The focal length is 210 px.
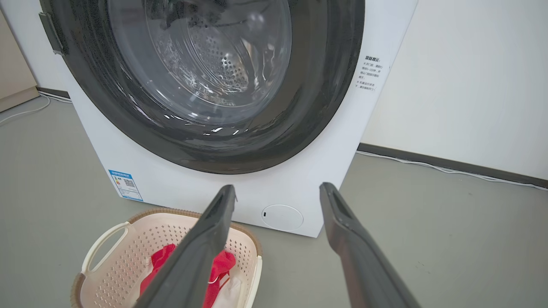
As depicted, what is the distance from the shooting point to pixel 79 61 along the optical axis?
1.131 ft

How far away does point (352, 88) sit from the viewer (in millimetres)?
322

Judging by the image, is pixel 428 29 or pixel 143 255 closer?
pixel 143 255

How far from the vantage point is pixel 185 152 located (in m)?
0.43

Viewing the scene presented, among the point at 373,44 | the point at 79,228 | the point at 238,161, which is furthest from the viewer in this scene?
the point at 79,228

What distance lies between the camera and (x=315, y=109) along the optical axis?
1.080 ft

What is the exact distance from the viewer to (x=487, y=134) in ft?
2.54

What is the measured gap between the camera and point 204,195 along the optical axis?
54.6cm

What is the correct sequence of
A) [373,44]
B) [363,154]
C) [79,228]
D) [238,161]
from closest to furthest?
[373,44] → [238,161] → [79,228] → [363,154]

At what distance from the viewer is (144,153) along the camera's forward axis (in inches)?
19.06

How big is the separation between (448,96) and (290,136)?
0.71 m

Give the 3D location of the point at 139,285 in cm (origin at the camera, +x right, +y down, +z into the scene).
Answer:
(-29.7, 29.5, 45.5)

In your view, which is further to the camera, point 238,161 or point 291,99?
point 238,161

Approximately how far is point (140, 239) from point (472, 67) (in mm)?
1066

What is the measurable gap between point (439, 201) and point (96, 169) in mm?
1251

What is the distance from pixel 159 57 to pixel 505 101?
1.07 meters

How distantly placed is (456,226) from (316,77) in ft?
2.40

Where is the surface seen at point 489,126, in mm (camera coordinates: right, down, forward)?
(826, -103, 755)

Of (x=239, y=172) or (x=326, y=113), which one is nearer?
(x=326, y=113)

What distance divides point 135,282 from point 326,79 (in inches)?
22.17

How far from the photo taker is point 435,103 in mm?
740

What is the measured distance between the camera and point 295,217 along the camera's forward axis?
1.763 ft

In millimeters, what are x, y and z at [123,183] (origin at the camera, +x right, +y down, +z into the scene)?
(-416, 83, 576)
